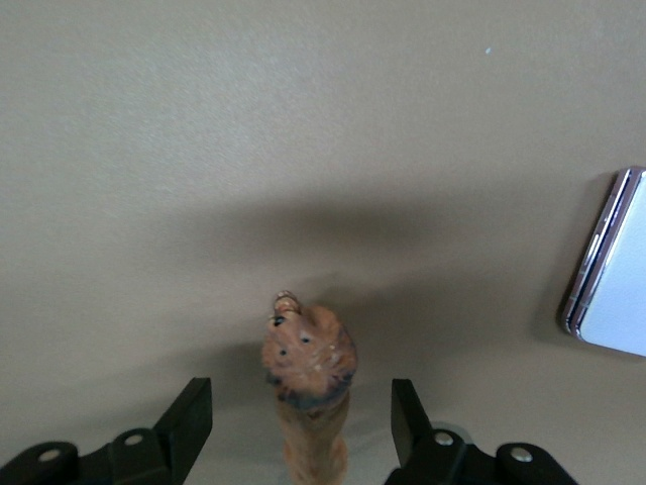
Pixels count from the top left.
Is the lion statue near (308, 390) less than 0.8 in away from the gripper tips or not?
nope
